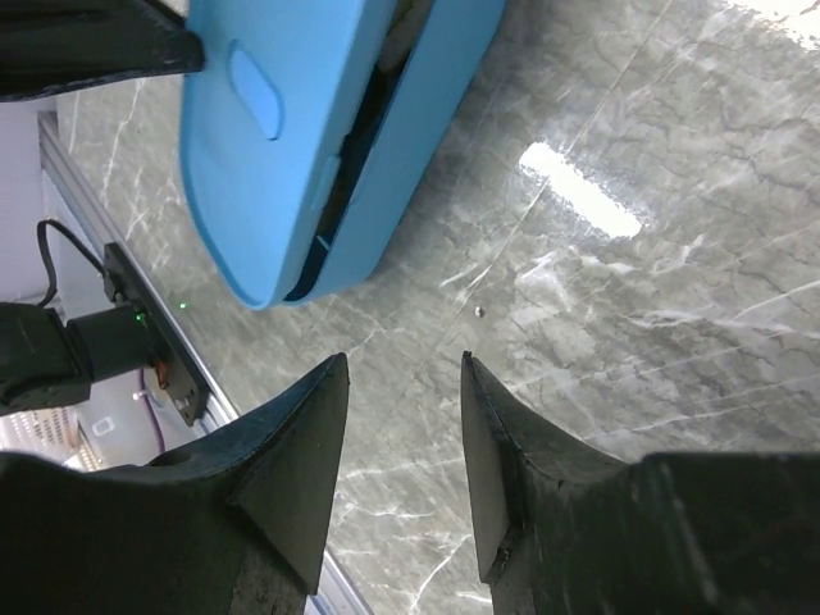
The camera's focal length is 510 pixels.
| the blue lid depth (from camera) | 0.180 m |
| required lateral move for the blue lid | left |
